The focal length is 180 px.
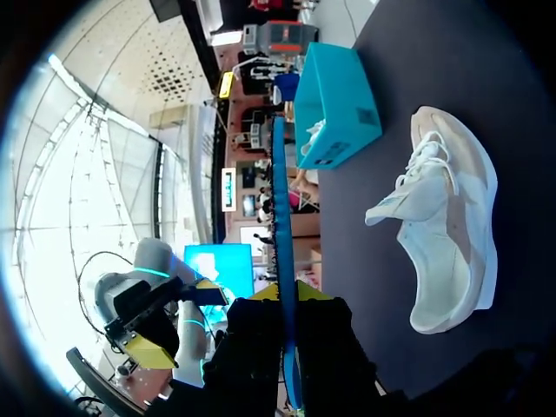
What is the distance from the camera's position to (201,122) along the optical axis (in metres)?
5.48

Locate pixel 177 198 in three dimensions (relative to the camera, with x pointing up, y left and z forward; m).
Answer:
(0.539, 4.002, 5.632)

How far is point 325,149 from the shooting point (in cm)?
46.9

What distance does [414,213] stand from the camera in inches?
4.36

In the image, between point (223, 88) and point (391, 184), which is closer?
point (391, 184)

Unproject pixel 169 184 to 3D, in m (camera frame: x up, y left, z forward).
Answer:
(1.037, 4.297, 5.475)

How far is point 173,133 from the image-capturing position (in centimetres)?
513.3

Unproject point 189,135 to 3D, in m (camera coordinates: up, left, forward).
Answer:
(2.715, 3.503, 5.296)

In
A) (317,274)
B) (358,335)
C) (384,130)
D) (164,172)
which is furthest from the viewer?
(164,172)

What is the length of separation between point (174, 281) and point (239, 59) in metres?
6.69

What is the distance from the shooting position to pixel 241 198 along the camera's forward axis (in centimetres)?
673.3

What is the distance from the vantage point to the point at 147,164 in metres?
4.75

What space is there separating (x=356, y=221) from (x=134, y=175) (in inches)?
256.42

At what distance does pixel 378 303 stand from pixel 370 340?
0.445ft

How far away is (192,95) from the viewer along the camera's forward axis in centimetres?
475.7

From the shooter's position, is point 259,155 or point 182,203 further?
point 259,155

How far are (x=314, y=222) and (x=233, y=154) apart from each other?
5.19 metres

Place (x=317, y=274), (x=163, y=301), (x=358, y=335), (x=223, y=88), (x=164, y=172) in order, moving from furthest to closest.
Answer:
(x=164, y=172) > (x=223, y=88) > (x=317, y=274) > (x=358, y=335) > (x=163, y=301)

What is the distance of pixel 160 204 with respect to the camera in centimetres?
542.5

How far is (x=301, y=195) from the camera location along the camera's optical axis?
11.116ft

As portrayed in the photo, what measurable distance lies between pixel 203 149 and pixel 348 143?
735.9cm

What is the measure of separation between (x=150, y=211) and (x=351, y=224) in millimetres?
6693

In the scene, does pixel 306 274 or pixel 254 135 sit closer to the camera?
pixel 306 274
